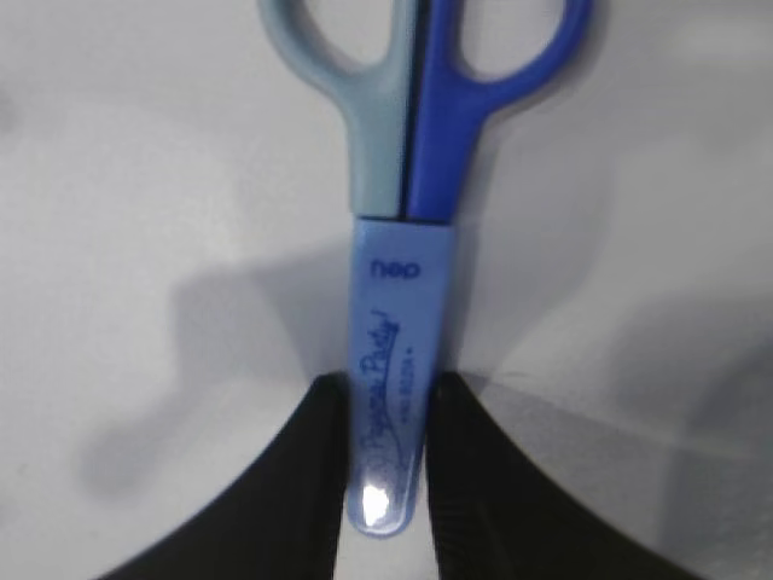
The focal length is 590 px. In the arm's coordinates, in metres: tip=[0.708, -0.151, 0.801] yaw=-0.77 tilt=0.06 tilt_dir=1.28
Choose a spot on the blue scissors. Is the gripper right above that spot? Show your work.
Blue scissors: pixel (405, 302)
Where the gripper would land: (383, 392)
Gap right in the picture: about 0.004 m
Gap up in the picture: about 0.025 m
Picture right, in the arm's axes = (cos(yaw), sin(yaw)) = (cos(-0.77), sin(-0.77)) = (0.718, -0.696)
Picture up, in the arm's axes = (-sin(yaw), cos(yaw)) = (0.696, 0.718)
Move = gap right * picture right + gap up * picture up = 0.004 * (0.718, -0.696) + 0.025 * (0.696, 0.718) = (0.020, 0.015) m
Target = tip + move = (0.708, -0.151) + (0.020, 0.015) = (0.728, -0.136) m
Length of the move = sqrt(0.020^2 + 0.015^2) = 0.025 m
Lined up (within 0.02 m)? 0.025 >= 0.02, so no
